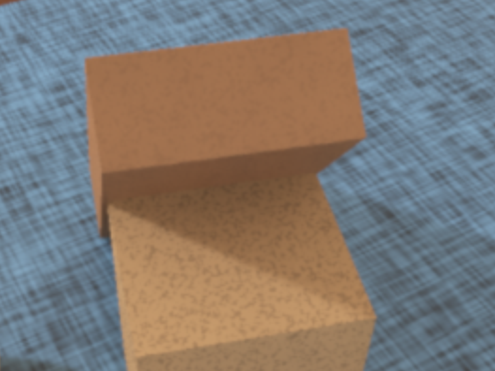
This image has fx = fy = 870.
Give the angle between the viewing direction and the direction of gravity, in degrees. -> 46
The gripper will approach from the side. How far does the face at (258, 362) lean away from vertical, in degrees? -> 0
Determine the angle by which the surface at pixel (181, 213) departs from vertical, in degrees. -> 90
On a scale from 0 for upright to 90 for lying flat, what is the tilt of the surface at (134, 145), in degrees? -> 53
